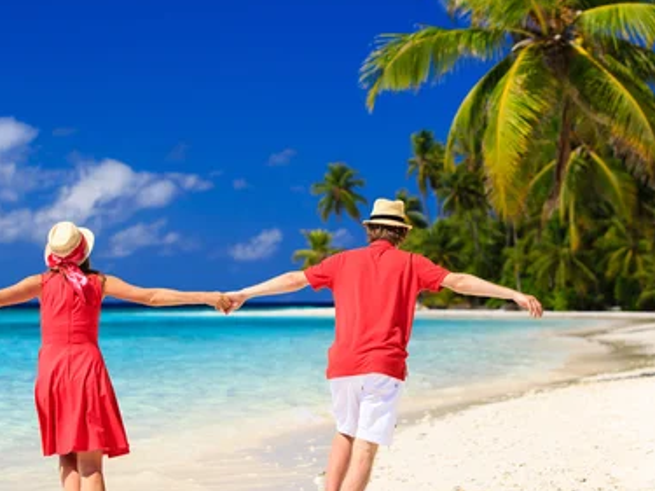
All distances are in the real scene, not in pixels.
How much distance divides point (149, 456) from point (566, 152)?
983 centimetres

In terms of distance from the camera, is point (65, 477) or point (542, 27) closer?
point (65, 477)

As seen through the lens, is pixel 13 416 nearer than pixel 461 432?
No

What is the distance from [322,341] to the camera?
124 feet

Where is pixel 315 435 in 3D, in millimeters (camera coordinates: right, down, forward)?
(-133, 2076, 11032)

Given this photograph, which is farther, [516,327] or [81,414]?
[516,327]

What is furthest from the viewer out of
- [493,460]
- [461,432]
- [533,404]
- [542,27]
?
[542,27]

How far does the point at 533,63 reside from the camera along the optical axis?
52.3ft

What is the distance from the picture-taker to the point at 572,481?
6967 millimetres

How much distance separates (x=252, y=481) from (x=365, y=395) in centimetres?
321

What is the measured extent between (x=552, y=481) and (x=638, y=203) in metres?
28.6

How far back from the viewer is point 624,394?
40.6 feet

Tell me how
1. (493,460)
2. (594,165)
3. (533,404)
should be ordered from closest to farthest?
(493,460) → (533,404) → (594,165)

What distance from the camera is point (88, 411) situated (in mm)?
4996

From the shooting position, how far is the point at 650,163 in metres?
15.6

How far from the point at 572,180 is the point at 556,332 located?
40.5ft

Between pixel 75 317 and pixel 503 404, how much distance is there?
8.47 meters

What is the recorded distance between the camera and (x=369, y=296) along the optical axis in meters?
5.30

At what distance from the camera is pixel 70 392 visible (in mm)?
5016

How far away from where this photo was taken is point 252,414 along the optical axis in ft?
43.8

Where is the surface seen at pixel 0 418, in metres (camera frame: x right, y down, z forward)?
(-4.22, 2.24, 13.07)

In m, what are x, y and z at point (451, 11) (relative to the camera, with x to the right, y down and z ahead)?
(2.09, -3.94, 17.14)

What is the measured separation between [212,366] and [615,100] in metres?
11.9
